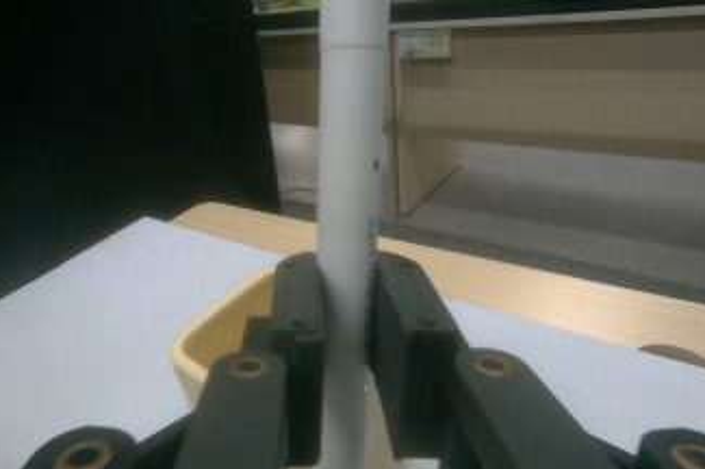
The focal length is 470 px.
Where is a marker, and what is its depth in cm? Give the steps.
Pixel: (350, 163)
Endpoints: (318, 260), (375, 260)
Span in pixels = 375 - 318 = 57 px
Real span ≈ 1.1 cm
Depth = focal length · real span / span in pixels = 470 · 1.1 / 57 = 9.1 cm
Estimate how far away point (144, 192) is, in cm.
110.3
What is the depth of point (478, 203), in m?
1.955
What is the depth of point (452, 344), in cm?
7.3
